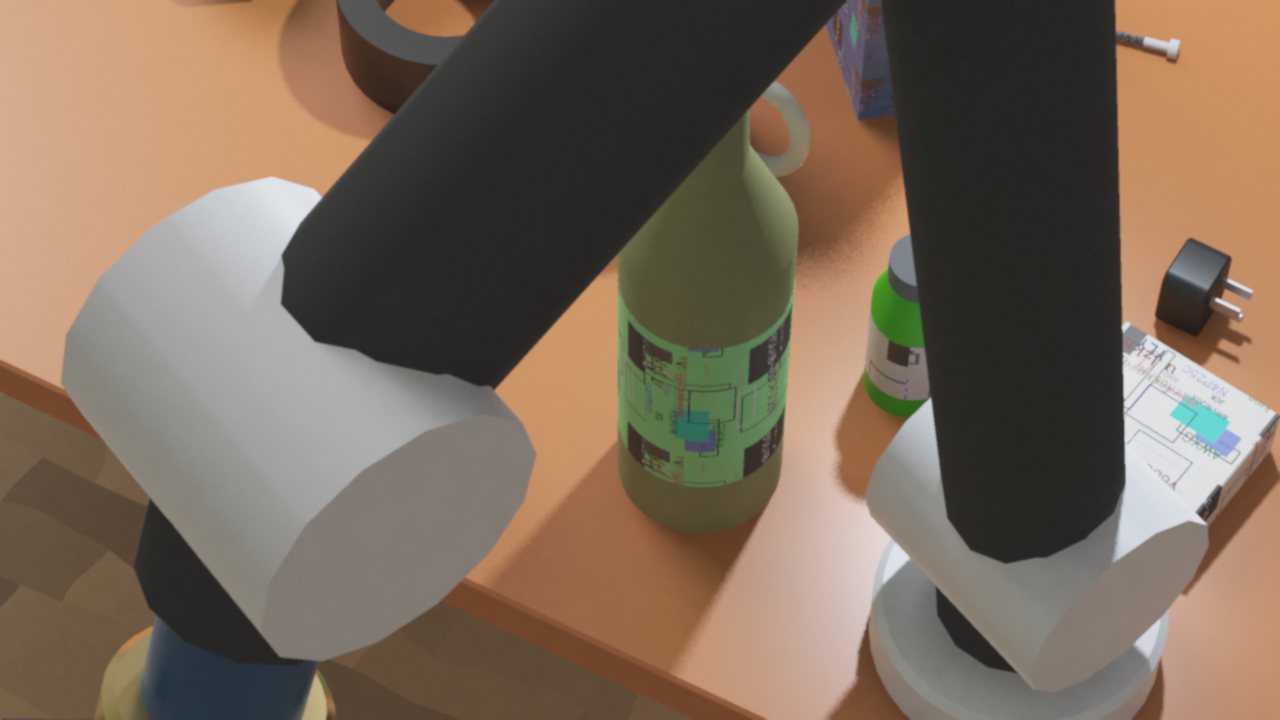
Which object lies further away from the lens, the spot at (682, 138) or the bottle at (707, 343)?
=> bottle at (707, 343)
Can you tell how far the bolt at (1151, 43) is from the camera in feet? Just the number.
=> 5.9
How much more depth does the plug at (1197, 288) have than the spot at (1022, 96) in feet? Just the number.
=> 1.7
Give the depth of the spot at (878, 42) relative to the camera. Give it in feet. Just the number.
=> 5.6
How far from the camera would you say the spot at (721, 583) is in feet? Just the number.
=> 5.3
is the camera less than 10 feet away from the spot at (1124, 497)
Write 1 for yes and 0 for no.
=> 1
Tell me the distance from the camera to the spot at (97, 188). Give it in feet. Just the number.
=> 5.7
